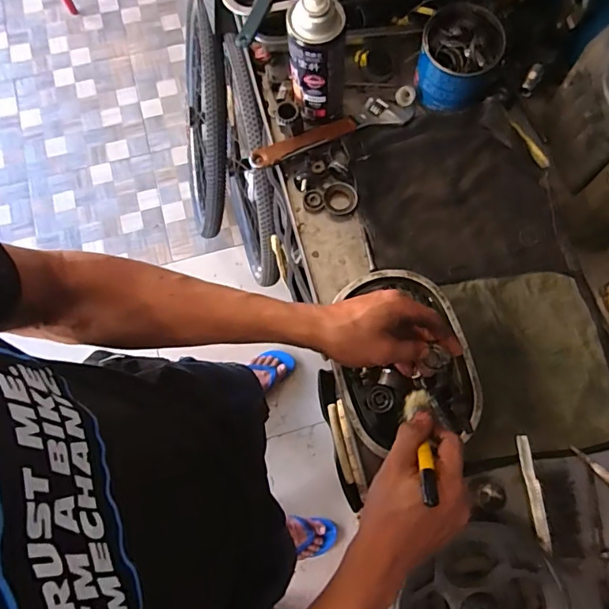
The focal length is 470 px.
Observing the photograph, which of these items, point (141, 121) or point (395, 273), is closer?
point (395, 273)

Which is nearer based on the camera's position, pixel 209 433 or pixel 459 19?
pixel 209 433

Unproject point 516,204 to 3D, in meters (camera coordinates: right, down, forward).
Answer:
(0.282, -0.133, 0.599)

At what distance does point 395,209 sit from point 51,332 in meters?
0.41

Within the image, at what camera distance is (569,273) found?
57.8cm

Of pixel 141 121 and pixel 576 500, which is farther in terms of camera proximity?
pixel 141 121

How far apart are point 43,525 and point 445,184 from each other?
1.831 ft

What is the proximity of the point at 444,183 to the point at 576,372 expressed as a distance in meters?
0.29

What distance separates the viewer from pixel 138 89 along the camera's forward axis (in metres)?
1.65

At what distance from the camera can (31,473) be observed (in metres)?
0.23

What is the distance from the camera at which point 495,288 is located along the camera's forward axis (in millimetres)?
581

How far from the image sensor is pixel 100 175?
1603 mm

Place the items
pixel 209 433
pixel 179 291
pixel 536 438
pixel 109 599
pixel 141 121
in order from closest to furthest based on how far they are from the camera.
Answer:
pixel 109 599, pixel 179 291, pixel 209 433, pixel 536 438, pixel 141 121

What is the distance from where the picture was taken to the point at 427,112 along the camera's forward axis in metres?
0.64

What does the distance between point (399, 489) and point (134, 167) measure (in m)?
1.50

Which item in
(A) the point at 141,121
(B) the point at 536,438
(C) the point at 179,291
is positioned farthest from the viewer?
(A) the point at 141,121

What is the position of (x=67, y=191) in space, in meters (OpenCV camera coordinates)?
(-0.748, -0.363, 1.575)

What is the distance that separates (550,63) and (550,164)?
0.449ft

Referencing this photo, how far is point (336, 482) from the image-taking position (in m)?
1.32

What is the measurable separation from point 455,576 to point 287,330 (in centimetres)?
31.9

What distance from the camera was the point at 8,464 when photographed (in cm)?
22.1

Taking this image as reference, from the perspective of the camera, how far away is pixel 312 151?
627 millimetres

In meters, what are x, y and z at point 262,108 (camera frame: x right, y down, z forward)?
(-0.054, -0.276, 0.666)
